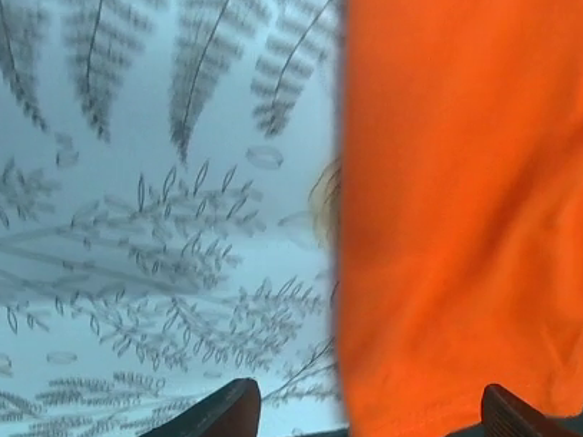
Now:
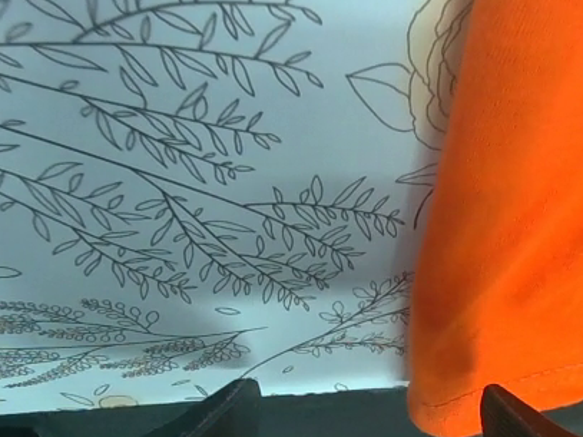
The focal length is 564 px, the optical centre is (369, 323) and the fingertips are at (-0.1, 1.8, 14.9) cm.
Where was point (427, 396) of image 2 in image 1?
[359, 428]
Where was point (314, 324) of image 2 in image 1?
[272, 381]
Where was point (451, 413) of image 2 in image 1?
out of view
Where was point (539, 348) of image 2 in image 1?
[436, 386]
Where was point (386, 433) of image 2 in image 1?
out of view
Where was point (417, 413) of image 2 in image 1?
out of view
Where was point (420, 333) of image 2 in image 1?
[347, 379]
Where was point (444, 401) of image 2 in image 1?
[373, 432]
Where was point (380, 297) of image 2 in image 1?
[316, 356]
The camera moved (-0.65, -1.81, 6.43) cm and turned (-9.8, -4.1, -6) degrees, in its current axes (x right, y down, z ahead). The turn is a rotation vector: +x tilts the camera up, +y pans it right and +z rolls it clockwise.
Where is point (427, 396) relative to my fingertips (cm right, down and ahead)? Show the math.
Same point in image 1: (359, 428)
Lens distortion: small
Corrected for the turn = (359, 428) rotated by (9.8, 4.1, 6) degrees = (393, 331)
Parallax in y = 331 − 396 = -65 px
Pixels from centre = 331 − 323 = 8 px
Depth = (focal length × move down − pixels from centre × move ahead) ÷ parallax = (564 × (-1.81) − 8 × 6.43) ÷ (-65) = (-1020.84 − 51.44) ÷ (-65) = -1072.28 ÷ (-65) = 16.5 cm
Right of the camera = (x − centre x) × depth ÷ focal length = (427 − 369) × 16.5 ÷ 564 = 1.7 cm
Down from the camera = (y − centre y) × depth ÷ focal length = (396 − 323) × 16.5 ÷ 564 = 2.1 cm
From the fingertips = (right, down, depth) − fingertips = (1.7, 2.1, 16.5) − (-0.1, 1.8, 14.9) = (1.8, 0.3, 1.6) cm
Between the fingers? maybe
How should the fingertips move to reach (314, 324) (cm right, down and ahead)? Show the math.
Same point in image 1: (272, 381)
Lens distortion: small
Corrected for the turn = (272, 381) rotated by (9.8, 4.1, 6) degrees = (313, 276)
Parallax in y = 276 − 324 = -48 px
Pixels from centre = 276 − 323 = -47 px
Depth = (focal length × move down − pixels from centre × move ahead) ÷ parallax = (564 × (-1.81) − (-47) × 6.43) ÷ (-48) = (-1020.84 − (-302.21)) ÷ (-48) = -718.63 ÷ (-48) = 15.0 cm
Right of the camera = (x − centre x) × depth ÷ focal length = (314 − 369) × 15.0 ÷ 564 = -1.5 cm
Down from the camera = (y − centre y) × depth ÷ focal length = (324 − 323) × 15.0 ÷ 564 = 0.0 cm
From the fingertips = (right, down, depth) − fingertips = (-1.5, 0.0, 15.0) − (-0.1, 1.8, 14.9) = (-1.4, -1.8, 0.1) cm
Between the fingers? maybe
